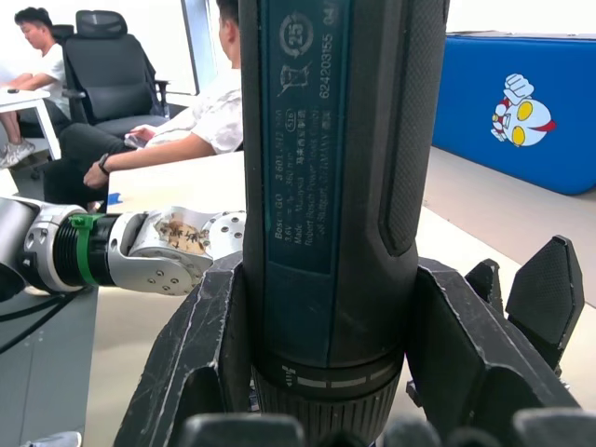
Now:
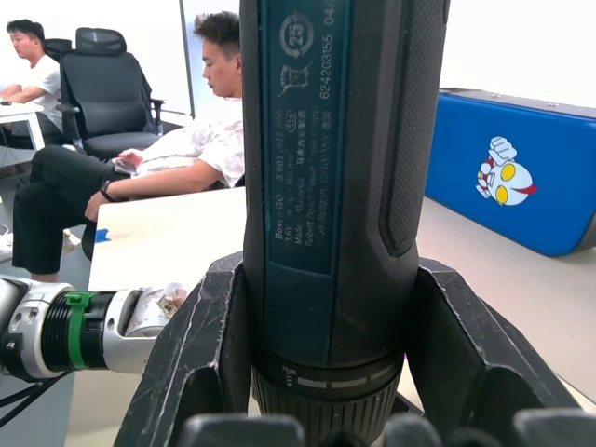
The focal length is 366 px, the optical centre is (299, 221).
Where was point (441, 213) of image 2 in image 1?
[454, 163]
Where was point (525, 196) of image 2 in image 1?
[543, 133]
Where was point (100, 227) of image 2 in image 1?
[112, 192]
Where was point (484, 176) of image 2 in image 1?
[499, 118]
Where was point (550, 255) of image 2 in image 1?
[568, 194]
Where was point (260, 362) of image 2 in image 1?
on the gripper
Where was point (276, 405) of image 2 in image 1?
on the gripper
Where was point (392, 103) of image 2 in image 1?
on the gripper
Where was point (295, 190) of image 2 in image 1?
on the gripper
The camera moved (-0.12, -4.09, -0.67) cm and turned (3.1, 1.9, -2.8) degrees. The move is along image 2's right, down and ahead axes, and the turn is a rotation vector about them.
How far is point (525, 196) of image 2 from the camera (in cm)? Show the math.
In image 1: (543, 133)
Lens distortion: small
With the camera's turn undone = (543, 133) rotated by (-3.1, -1.9, 2.8) degrees = (527, 167)
Parallax in y = 167 - 196 = -29 px
Pixels from centre = 167 - 221 = -54 px
Depth = (focal length * move down - pixels from centre * move ahead) / parallax = (366 * (-4.09) - (-54) * (-0.67)) / (-29) = (-1496.94 - 36.18) / (-29) = -1533.12 / (-29) = 52.9 cm
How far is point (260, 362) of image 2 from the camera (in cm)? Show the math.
In image 1: it moves with the camera, so can't triangulate
Depth ~ 7.9 cm
